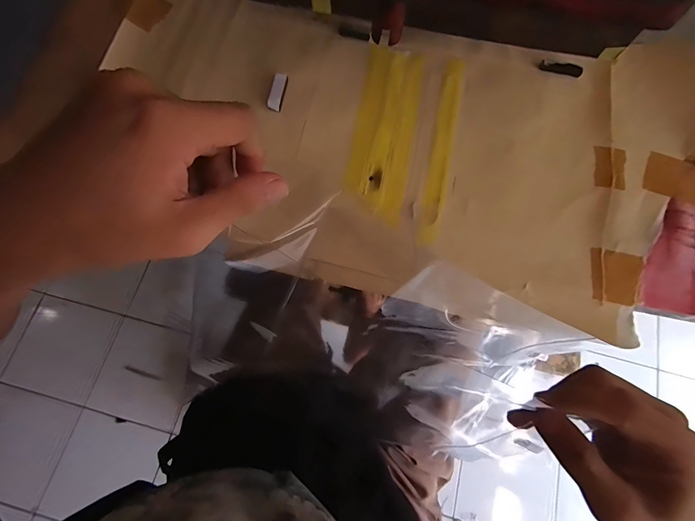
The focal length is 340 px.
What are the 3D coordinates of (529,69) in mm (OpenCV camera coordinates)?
(205, -214, 383)

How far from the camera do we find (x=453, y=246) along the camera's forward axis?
0.321m

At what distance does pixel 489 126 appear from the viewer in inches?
14.06

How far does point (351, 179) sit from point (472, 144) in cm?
13.2

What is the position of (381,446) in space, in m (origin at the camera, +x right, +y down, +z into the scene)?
(0.043, 0.231, 0.424)

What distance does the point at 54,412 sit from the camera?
1.206 metres

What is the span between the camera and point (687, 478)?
7.04 inches

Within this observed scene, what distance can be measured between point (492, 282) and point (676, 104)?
298 mm

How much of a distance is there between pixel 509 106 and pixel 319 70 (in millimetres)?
210

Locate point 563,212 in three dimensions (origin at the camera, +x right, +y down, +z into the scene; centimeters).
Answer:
(21.2, -4.7, 33.3)

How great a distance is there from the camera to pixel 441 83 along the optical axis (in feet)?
1.227

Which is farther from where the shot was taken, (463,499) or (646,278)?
(463,499)

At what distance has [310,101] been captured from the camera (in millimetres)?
359

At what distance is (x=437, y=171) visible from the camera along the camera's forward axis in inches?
13.41

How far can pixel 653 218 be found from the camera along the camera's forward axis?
33.1cm

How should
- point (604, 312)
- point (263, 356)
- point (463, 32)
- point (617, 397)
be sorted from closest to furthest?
point (617, 397)
point (604, 312)
point (463, 32)
point (263, 356)

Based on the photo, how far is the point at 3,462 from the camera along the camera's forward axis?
1.136 metres

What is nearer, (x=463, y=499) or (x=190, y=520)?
(x=190, y=520)

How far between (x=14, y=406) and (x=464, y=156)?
65.85 inches

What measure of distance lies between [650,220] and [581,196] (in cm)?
6.7

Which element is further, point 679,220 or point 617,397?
point 679,220

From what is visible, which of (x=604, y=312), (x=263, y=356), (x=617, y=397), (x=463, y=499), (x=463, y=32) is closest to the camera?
(x=617, y=397)

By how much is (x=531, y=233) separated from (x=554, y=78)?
0.626ft
